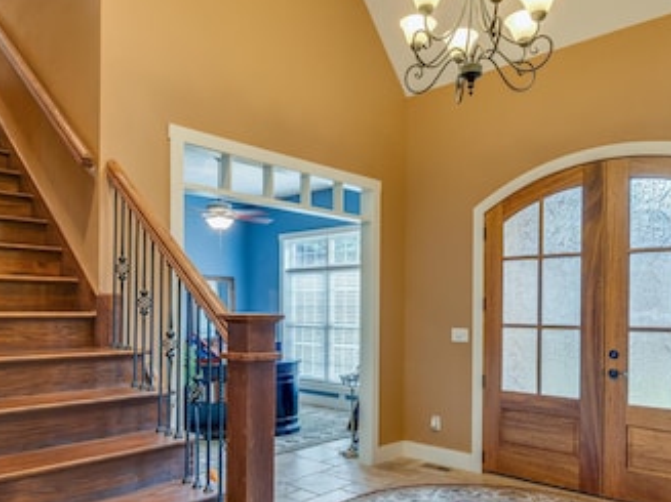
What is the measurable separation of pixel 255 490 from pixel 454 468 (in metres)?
3.05

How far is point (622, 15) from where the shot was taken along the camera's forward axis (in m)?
4.16

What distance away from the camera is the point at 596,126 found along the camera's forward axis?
4255 mm

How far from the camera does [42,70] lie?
3.79 metres

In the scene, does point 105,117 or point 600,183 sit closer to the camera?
point 105,117

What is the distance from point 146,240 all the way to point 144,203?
28cm

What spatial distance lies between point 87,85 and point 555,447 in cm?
397

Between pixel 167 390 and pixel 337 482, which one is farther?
pixel 337 482

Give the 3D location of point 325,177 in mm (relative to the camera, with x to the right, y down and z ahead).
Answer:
(-80, -551, 4610)

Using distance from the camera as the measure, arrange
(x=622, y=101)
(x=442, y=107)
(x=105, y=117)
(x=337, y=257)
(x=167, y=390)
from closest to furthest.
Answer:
(x=167, y=390) → (x=105, y=117) → (x=622, y=101) → (x=442, y=107) → (x=337, y=257)

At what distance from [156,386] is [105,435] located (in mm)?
452

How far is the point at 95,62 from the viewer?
10.9 ft

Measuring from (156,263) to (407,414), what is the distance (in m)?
2.81

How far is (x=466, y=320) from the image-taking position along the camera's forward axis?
15.7 feet

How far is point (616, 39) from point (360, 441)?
365cm

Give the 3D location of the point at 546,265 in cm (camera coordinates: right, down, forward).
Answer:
(161, 13, 440)

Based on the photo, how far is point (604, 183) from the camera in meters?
4.16

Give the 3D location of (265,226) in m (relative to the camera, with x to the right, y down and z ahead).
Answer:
(-1.12, -0.34, 9.33)

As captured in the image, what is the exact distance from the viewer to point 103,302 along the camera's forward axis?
10.2ft

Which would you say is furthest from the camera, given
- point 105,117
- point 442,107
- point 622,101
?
point 442,107

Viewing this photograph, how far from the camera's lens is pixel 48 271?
3.40m

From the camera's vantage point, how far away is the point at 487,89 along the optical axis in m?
4.86
